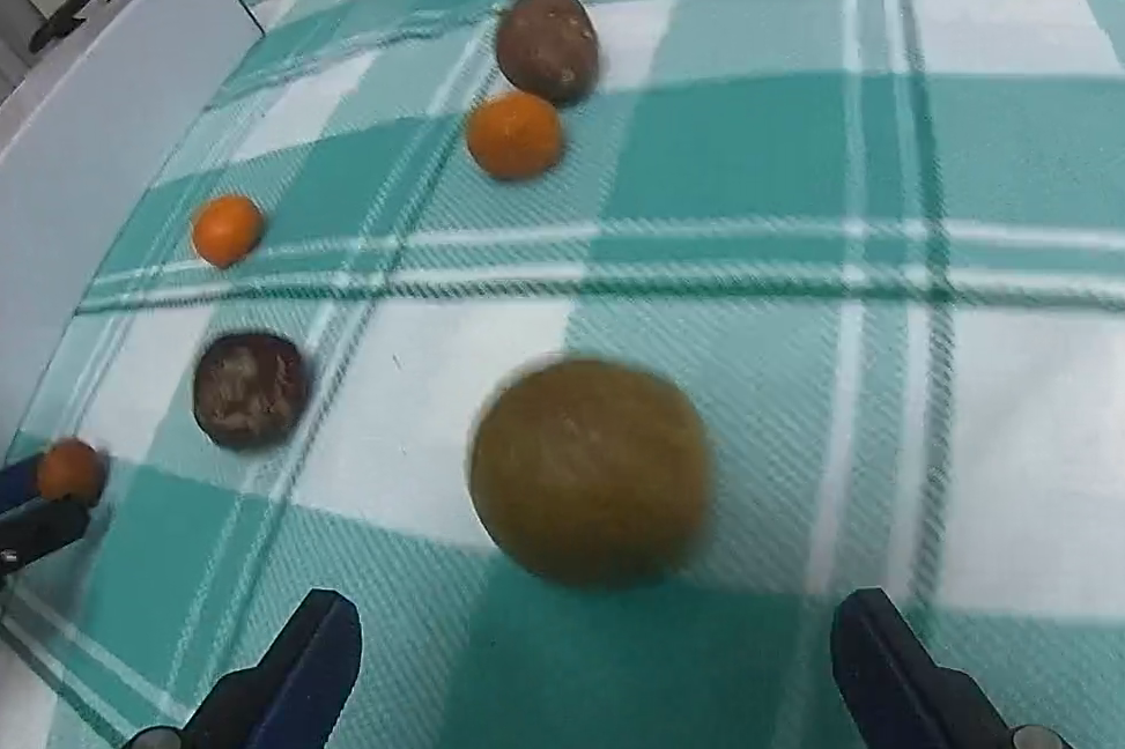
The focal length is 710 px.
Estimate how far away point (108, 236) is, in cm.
36.0
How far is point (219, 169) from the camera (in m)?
0.349
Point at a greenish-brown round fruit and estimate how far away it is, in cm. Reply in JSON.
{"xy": [590, 469], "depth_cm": 13.1}
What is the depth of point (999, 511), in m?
0.133
